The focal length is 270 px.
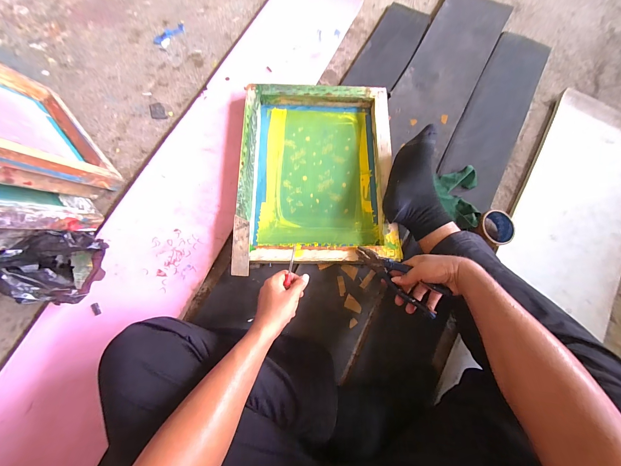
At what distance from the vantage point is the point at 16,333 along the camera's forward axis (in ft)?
1.802

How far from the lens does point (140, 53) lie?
0.763 m

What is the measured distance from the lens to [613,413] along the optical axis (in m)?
0.272

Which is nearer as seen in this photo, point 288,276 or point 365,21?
point 288,276

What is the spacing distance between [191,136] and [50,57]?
1.600ft

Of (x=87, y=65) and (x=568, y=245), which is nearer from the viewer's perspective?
(x=568, y=245)

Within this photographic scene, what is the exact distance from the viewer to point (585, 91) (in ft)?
2.544

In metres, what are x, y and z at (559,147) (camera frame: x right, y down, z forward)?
(0.653, -0.224, 0.698)

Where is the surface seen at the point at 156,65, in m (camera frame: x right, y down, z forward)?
(-0.438, -0.476, 0.756)

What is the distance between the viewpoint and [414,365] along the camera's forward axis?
54.1 cm

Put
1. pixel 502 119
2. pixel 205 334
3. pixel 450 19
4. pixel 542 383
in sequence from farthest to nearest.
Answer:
pixel 450 19 → pixel 502 119 → pixel 205 334 → pixel 542 383

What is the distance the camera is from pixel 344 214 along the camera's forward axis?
650mm

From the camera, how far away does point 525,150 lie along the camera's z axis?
2.317 feet

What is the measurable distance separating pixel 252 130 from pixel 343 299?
459 millimetres

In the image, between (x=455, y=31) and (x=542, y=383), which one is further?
(x=455, y=31)

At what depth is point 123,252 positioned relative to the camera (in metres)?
0.602

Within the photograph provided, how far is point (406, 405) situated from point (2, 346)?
81.9 cm

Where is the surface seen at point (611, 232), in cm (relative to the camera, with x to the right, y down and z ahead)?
(70.6, -0.2, 62.5)

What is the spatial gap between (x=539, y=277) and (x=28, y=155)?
1.067 metres

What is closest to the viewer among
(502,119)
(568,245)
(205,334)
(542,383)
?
(542,383)

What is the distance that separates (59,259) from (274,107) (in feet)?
2.022

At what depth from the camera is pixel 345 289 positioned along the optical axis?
1.976ft

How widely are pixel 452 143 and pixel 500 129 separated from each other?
0.441ft
